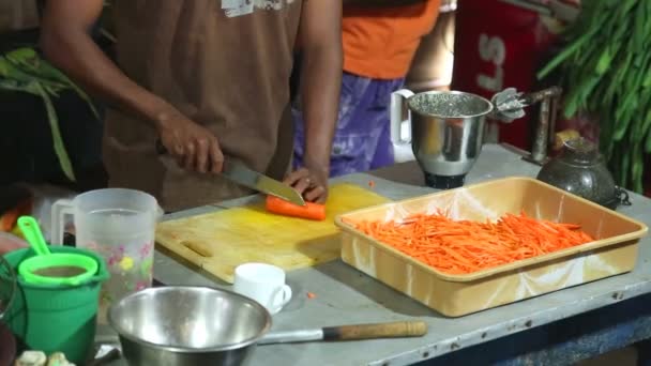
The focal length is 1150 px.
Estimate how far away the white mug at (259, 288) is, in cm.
226.4
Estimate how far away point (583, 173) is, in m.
2.87
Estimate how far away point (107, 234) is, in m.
2.21
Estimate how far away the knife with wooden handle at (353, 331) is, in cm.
218.9
